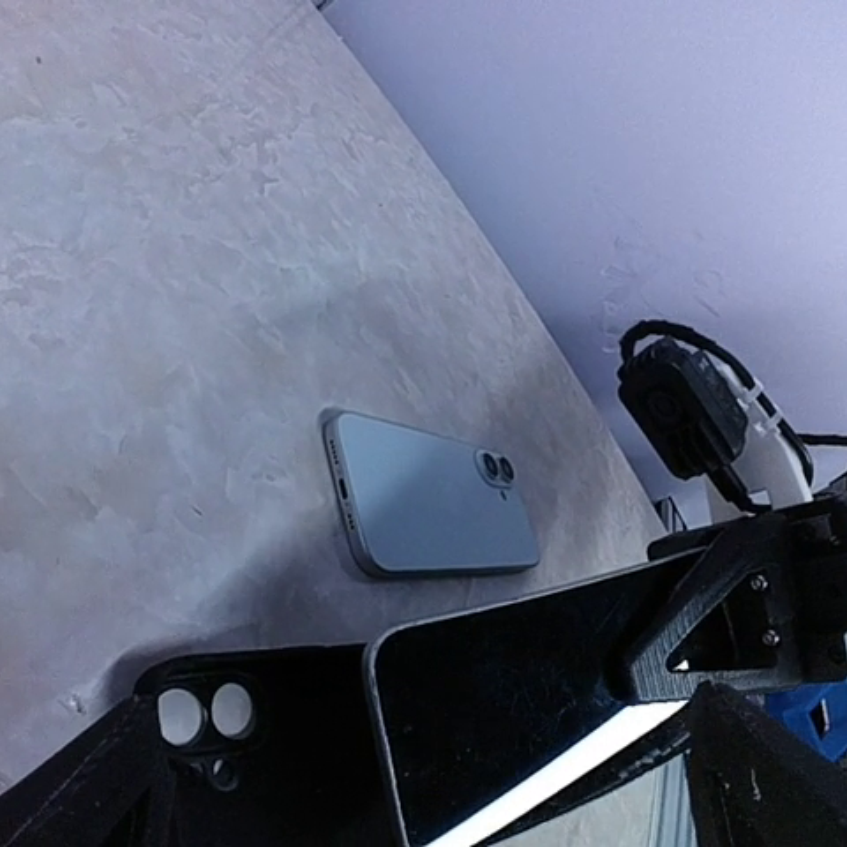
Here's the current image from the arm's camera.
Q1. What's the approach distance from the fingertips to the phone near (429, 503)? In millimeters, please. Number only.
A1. 174

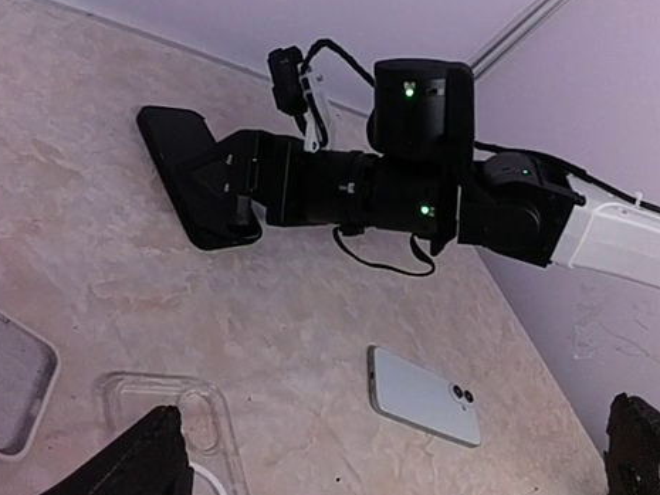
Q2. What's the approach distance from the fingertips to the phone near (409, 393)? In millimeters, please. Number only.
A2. 247

